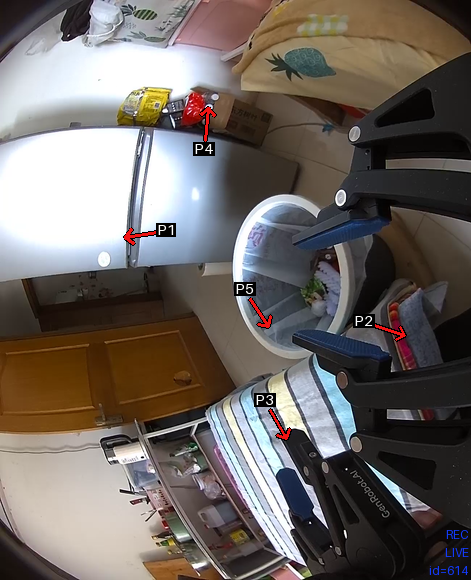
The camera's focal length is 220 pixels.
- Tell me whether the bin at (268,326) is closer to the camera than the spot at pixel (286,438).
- no
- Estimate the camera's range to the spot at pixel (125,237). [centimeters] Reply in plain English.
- The camera is separated from the spot at pixel (125,237) by 64.4 centimeters.
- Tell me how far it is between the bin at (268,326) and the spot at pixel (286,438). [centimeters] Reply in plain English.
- The estimated distance from the spot at pixel (286,438) to the bin at (268,326) is 26.7 centimeters.
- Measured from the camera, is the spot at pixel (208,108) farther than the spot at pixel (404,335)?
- yes
